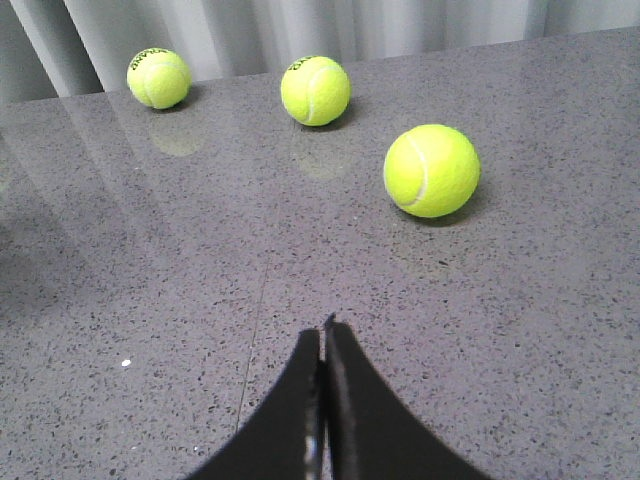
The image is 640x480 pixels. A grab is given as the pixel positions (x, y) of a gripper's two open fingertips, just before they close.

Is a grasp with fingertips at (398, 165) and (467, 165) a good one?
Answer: No

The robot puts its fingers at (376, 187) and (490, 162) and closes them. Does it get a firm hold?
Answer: Yes

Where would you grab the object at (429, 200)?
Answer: [[370, 178], [496, 168]]

